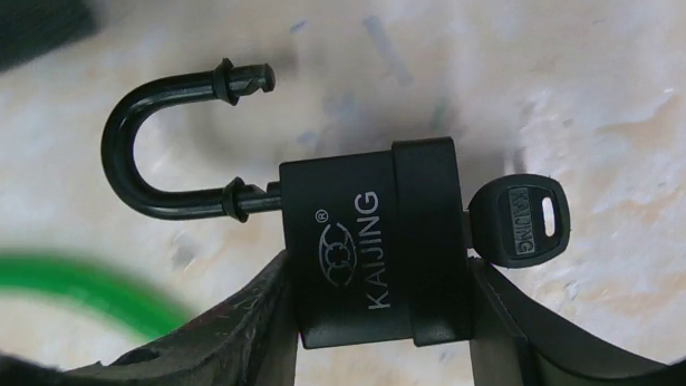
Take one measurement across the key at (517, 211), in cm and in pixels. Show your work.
True size: about 2.6 cm
Endpoints: (513, 175), (525, 266)
Size in pixels = sqrt((525 - 513)^2 + (266 - 175)^2) = 92 px
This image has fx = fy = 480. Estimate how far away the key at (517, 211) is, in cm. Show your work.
Distance from the camera = focal length * true size / size in pixels = 480 * 2.6 / 92 = 13.6 cm
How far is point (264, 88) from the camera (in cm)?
13.8
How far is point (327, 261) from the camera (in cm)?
12.6
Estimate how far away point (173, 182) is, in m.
0.167
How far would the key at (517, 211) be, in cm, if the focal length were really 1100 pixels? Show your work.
Distance from the camera = focal length * true size / size in pixels = 1100 * 2.6 / 92 = 31.1 cm
